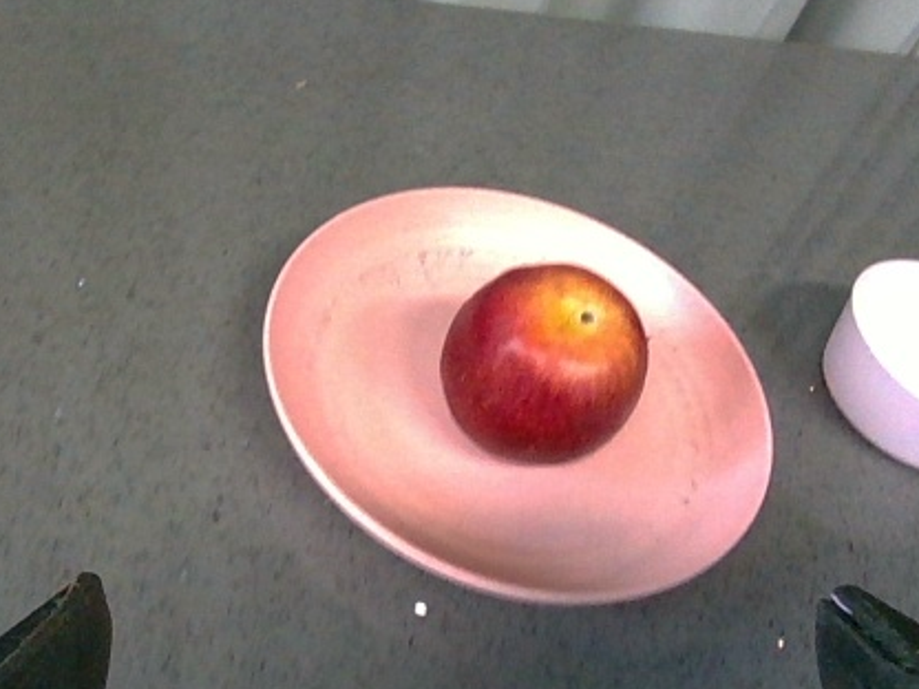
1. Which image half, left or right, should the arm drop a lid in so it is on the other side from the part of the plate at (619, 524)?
Left
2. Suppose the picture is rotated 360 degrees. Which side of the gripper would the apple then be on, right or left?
Right
